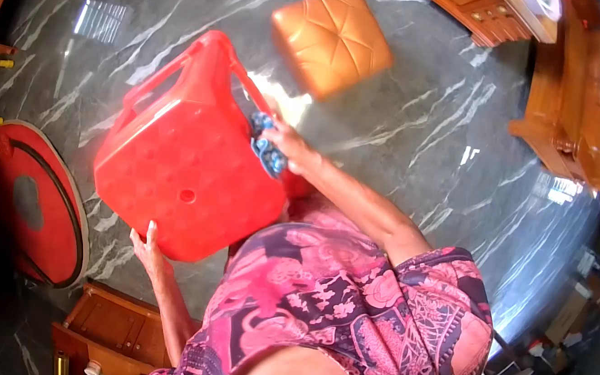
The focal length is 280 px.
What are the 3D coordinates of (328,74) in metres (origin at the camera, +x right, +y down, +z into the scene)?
(0.096, -0.353, 0.828)

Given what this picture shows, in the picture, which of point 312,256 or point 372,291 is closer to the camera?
point 372,291

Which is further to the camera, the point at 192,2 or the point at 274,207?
the point at 192,2

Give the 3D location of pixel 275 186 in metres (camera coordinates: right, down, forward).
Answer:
(-0.045, -0.002, 0.510)

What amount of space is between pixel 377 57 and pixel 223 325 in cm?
88.5

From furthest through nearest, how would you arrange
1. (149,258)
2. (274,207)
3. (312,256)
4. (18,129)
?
(18,129)
(274,207)
(149,258)
(312,256)

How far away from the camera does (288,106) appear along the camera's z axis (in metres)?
3.74

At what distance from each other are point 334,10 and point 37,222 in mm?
1931

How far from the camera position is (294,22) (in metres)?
0.77

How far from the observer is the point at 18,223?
114.7 cm

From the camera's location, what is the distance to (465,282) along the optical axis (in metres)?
0.24

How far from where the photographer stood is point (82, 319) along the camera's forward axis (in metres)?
1.03

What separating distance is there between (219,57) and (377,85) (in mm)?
822

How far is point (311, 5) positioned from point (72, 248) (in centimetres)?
170.7

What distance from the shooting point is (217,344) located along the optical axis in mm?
257

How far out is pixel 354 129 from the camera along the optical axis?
4.040 ft

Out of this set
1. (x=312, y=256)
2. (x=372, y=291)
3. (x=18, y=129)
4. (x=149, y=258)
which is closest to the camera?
(x=372, y=291)

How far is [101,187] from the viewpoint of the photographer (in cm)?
42.1

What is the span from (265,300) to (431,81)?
4.578ft

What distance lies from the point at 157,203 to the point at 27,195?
57.23 inches

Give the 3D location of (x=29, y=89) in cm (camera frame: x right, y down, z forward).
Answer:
(-149.5, -51.3, 92.5)

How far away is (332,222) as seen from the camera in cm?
57.7

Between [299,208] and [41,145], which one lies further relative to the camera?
[41,145]
